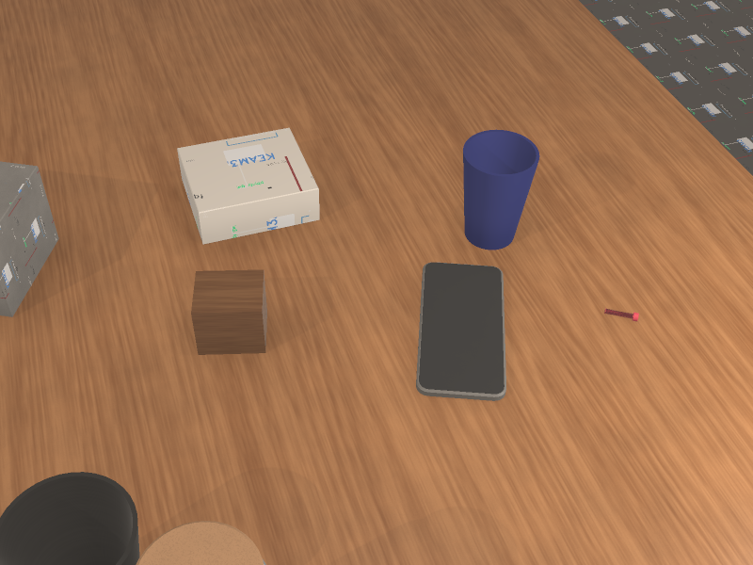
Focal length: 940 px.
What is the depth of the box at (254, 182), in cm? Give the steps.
Actual size ≈ 11.9 cm
Opposite edges: (187, 196), (310, 171)
Size in the image = √((310 − 187)² + (196 − 171)²) = 126 px
Depth = focal length × actual size ÷ size in the image = 940 × 11.9 ÷ 126 = 88.8 cm
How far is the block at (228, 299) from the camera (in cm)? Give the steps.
Actual size ≈ 7.0 cm
Opposite edges: (228, 270), (230, 353)
Size in the image = √((230 − 228)² + (353 − 270)²) = 83 px
Depth = focal length × actual size ÷ size in the image = 940 × 7.0 ÷ 83 = 79.3 cm
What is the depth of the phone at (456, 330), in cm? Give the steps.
Actual size ≈ 7.3 cm
Opposite edges: (419, 328), (503, 333)
Size in the image = √((503 − 419)² + (333 − 328)²) = 84 px
Depth = focal length × actual size ÷ size in the image = 940 × 7.3 ÷ 84 = 81.7 cm
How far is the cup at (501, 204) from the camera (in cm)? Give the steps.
Actual size ≈ 11.0 cm
Opposite edges: (501, 130), (501, 248)
Size in the image = 248 − 130 = 118 px
Depth = focal length × actual size ÷ size in the image = 940 × 11.0 ÷ 118 = 87.6 cm
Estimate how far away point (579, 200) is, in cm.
94.5
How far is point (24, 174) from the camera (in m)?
0.813
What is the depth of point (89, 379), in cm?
76.8
